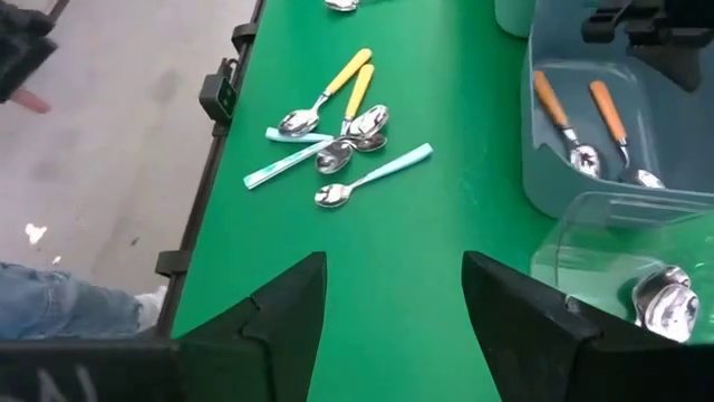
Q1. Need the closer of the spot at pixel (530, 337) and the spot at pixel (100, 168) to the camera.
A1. That would be the spot at pixel (530, 337).

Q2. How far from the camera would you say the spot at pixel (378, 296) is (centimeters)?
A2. I'd say 38.7 cm.

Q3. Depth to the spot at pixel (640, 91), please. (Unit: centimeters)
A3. It's 46.0 cm away.

